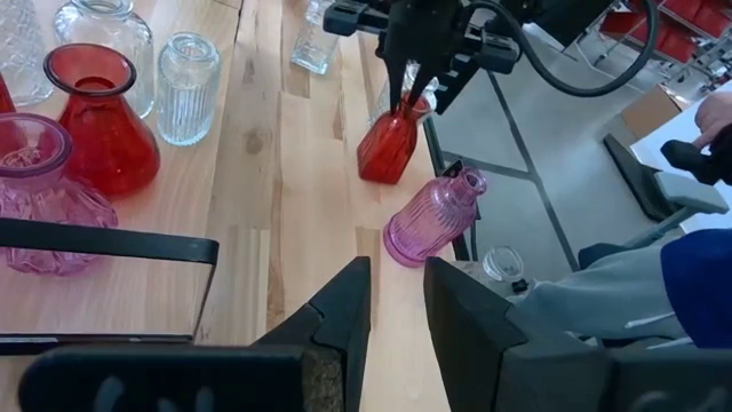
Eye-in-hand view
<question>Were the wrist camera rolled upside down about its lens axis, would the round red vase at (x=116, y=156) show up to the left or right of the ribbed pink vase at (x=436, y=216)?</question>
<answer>right</answer>
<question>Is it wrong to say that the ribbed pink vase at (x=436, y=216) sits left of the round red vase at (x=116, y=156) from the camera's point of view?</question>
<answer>yes</answer>
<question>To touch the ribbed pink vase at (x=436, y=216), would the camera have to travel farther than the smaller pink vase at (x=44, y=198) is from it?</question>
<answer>yes</answer>
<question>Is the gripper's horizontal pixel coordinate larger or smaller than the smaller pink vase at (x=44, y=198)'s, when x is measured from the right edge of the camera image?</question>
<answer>smaller</answer>
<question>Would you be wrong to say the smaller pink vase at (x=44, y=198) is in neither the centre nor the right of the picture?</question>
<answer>no</answer>
